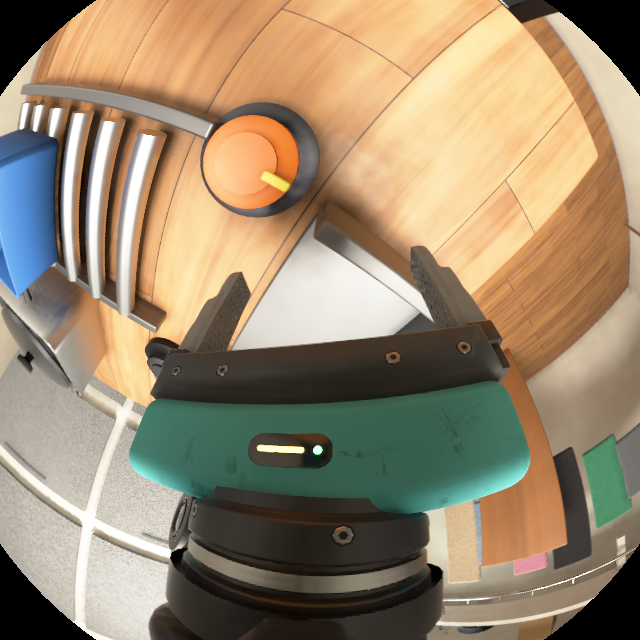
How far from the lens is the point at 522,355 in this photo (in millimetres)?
1542

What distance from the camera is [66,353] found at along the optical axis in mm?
215

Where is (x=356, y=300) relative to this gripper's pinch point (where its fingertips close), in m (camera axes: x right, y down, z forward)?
(0.037, 0.011, 0.107)

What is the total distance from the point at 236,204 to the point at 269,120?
0.233 ft

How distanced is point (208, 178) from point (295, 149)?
0.071 metres

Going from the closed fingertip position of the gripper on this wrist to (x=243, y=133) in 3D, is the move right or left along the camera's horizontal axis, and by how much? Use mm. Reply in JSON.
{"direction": "left", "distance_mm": 56}

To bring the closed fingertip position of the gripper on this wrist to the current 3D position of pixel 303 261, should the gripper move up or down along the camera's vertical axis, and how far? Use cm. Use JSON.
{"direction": "up", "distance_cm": 2.5}

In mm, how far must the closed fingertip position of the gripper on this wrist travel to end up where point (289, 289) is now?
108

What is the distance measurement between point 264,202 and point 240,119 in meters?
0.070

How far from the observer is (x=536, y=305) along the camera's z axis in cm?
117.9

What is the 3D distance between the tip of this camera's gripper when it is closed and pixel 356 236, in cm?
3.8

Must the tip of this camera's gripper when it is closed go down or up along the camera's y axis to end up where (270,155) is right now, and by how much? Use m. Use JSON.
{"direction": "up", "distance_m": 0.081}

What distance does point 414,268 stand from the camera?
0.133 meters

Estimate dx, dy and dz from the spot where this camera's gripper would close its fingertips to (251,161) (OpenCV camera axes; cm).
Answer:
(-5.2, -7.9, -1.4)

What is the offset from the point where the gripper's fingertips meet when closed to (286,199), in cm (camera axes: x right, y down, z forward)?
(-3.1, -6.9, 2.9)

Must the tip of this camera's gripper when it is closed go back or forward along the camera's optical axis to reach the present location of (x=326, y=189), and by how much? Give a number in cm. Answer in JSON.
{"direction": "forward", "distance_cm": 3.6}

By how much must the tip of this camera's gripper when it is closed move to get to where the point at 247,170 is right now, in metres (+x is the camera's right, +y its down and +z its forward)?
(-0.055, -0.075, -0.010)

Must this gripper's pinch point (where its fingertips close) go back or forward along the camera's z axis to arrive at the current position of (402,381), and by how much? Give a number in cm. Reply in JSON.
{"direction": "back", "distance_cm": 9.6}

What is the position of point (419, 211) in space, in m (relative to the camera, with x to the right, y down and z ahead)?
(0.093, -0.102, 0.191)

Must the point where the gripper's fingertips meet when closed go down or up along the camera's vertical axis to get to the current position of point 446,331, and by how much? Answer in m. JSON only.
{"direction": "down", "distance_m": 0.036}
